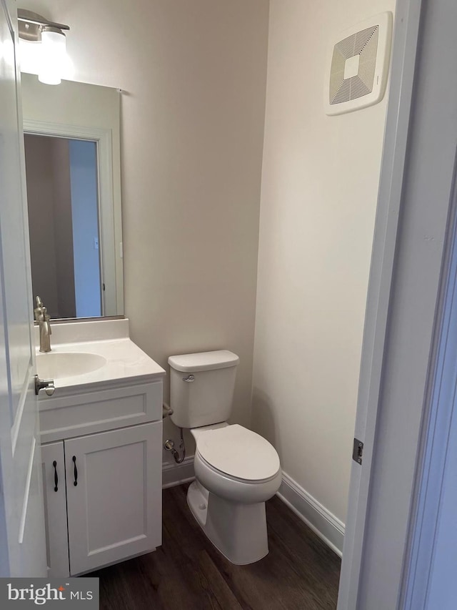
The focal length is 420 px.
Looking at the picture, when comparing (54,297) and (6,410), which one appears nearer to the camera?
(6,410)

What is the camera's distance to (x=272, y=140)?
2.20 meters

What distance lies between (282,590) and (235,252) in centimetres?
156

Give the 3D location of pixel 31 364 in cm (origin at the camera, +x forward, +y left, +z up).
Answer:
(107, 50, -15)

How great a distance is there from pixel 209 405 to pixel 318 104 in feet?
4.94

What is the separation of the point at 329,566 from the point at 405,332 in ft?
5.05

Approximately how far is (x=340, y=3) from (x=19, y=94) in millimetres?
1349

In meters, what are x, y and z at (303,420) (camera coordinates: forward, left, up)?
(2.08, -0.37, -0.57)

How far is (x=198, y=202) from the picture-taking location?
2.14 m

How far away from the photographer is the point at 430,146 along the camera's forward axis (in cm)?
64

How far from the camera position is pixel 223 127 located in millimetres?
2131

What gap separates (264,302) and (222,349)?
35 centimetres

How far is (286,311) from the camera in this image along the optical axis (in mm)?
2168

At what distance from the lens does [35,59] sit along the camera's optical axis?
1651 millimetres

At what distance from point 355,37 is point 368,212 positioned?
2.18 ft

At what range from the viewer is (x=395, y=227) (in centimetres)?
71

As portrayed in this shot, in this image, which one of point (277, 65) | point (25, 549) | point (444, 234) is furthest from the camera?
point (277, 65)

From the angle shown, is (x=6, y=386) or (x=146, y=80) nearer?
(x=6, y=386)

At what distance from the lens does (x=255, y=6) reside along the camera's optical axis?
2084 millimetres

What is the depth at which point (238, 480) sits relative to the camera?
169 cm

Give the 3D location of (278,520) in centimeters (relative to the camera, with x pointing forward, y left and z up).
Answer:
(208, -25, -107)

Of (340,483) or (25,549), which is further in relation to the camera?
(340,483)

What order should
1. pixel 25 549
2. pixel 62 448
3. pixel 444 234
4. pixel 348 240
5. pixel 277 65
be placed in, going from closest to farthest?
1. pixel 444 234
2. pixel 25 549
3. pixel 62 448
4. pixel 348 240
5. pixel 277 65
